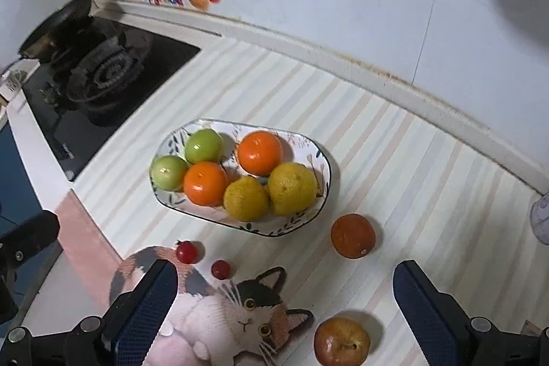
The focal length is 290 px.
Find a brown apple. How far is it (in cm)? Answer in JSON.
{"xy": [340, 342], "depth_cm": 27.7}
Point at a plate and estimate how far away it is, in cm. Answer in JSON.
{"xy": [300, 149], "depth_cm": 43.0}
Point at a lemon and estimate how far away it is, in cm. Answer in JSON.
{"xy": [292, 184], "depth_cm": 35.2}
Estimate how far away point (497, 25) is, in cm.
24.5
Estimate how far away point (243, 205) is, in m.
0.36
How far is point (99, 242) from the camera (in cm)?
42.3
